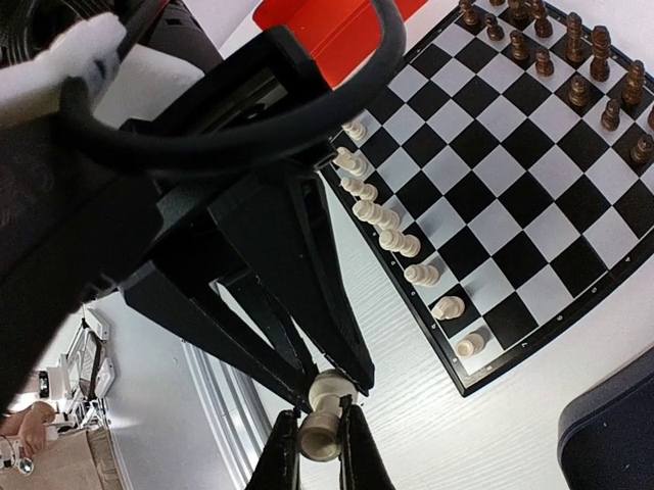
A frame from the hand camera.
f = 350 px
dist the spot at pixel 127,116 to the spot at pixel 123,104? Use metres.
0.004 m
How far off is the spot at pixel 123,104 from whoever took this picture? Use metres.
0.073 m
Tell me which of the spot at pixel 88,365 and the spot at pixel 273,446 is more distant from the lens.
the spot at pixel 88,365
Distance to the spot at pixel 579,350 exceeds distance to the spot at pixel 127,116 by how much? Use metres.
0.124 m
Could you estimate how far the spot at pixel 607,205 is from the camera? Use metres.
0.189 m
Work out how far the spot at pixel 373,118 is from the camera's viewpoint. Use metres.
0.323 m
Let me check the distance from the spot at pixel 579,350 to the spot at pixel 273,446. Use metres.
0.240 m
